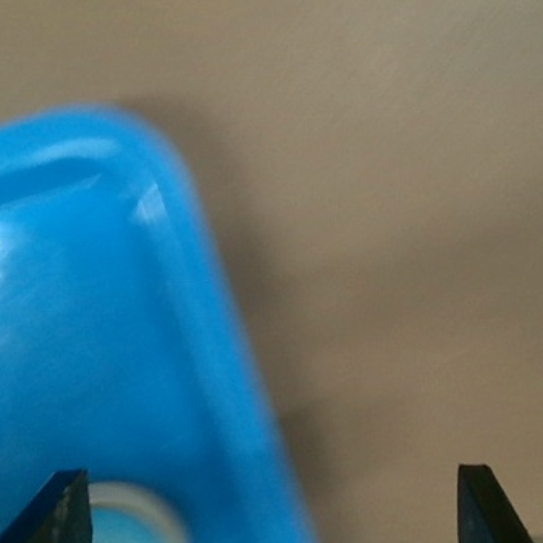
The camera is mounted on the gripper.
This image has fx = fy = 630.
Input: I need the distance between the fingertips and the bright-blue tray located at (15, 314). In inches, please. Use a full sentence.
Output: The gap between the jaw tips and the bright-blue tray is about 5.2 inches.
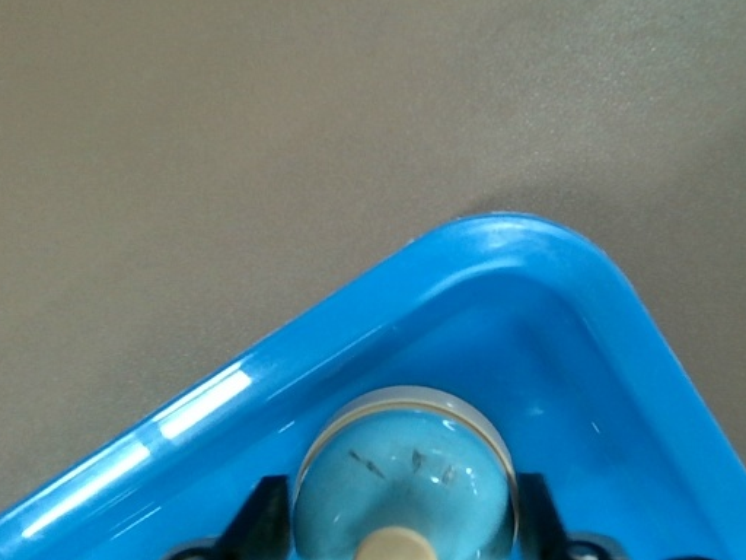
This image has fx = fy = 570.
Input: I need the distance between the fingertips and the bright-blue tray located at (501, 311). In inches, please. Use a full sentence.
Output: The gap between the jaw tips and the bright-blue tray is about 2.4 inches.
